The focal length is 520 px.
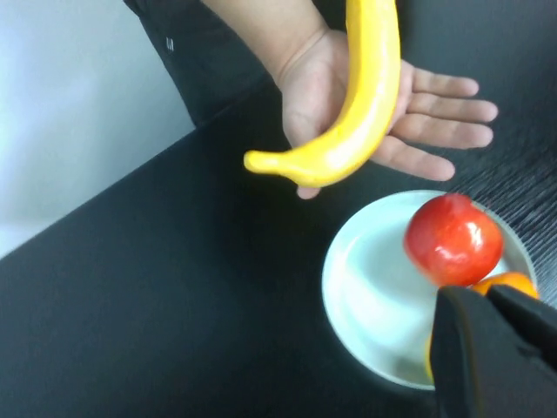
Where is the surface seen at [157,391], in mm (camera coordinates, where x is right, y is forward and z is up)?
(-111, 503, -167)

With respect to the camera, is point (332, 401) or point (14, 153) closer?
point (332, 401)

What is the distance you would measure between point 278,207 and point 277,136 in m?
0.094

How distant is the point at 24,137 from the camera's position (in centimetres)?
58.3

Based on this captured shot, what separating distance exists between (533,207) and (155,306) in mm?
381

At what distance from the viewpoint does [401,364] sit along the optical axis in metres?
0.450

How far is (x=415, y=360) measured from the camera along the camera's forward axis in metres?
0.450

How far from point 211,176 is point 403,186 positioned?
0.217 m

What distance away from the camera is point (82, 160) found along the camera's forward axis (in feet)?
2.102

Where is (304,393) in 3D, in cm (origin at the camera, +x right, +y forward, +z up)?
(2.5, 46.4, -15.6)

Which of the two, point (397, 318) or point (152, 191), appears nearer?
point (397, 318)

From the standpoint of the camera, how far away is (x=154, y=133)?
2.216ft

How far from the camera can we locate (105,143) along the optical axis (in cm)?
64.4

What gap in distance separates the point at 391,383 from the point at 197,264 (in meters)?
0.230

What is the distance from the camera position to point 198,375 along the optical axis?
1.639 ft

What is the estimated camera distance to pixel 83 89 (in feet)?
1.926
